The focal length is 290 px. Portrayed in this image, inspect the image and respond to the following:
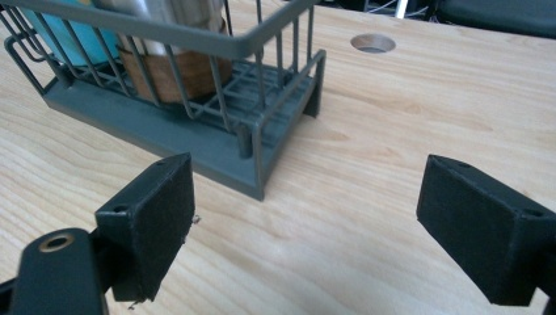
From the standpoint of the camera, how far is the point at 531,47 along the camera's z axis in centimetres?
30.2

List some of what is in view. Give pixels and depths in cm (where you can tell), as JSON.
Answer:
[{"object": "teal tumbler", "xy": [62, 41], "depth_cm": 20.3}, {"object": "steel cup", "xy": [177, 62]}]

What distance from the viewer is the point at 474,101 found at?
0.242 metres

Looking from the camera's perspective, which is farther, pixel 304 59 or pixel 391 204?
pixel 304 59

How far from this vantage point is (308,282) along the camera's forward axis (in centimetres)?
14.5

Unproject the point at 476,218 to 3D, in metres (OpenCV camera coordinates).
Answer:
(0.050, 0.015, 0.070)

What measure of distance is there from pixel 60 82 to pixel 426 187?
0.953 ft

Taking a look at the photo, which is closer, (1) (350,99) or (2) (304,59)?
(1) (350,99)

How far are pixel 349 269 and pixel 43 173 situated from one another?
0.219m

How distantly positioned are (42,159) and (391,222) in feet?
0.827

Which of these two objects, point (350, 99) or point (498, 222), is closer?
point (498, 222)

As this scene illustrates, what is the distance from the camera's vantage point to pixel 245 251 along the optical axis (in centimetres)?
15.8

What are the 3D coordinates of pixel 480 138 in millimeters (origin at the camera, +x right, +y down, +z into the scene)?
(151, -14, 211)

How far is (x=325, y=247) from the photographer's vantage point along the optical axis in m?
0.158

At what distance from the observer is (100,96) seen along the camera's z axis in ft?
0.773

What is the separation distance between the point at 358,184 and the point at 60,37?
23.1 centimetres

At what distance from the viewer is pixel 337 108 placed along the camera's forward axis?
0.242m

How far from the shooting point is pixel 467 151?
7.97 inches
